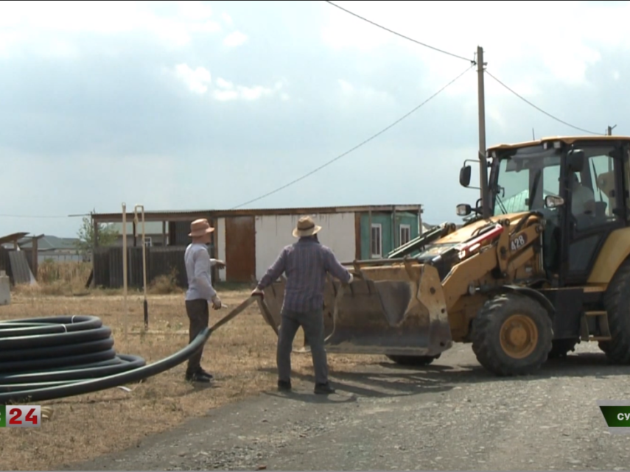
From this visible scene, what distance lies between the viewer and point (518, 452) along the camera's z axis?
6.67 metres

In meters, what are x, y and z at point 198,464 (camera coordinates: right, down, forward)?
(-0.82, 1.60, 6.72)

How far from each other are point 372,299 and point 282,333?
1.53 metres

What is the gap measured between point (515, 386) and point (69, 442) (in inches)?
181

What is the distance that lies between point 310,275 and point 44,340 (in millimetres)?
2751

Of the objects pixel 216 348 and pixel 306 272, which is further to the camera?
pixel 216 348

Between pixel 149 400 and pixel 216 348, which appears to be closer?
pixel 149 400

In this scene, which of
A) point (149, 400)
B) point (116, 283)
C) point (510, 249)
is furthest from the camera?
point (116, 283)

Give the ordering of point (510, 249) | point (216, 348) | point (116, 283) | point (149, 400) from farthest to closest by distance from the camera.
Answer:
point (116, 283) > point (216, 348) > point (510, 249) > point (149, 400)

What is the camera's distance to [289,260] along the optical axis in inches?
400

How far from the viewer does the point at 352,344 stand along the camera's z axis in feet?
37.6

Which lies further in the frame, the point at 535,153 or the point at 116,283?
the point at 116,283

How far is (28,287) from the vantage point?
3343 cm

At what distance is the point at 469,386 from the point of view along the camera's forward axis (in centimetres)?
991

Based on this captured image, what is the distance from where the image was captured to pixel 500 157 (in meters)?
12.9

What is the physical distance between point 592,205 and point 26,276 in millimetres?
27941

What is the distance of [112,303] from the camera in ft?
85.3

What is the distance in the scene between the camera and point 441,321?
10.6 m

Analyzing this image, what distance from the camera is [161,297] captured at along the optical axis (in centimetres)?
3078

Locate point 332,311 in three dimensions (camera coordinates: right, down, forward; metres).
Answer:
(0.22, 0.93, 11.83)

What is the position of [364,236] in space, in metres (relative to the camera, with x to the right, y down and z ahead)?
(1.88, 0.00, 36.48)

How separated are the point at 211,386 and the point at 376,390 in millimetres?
1780

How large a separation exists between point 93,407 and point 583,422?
4.34 meters
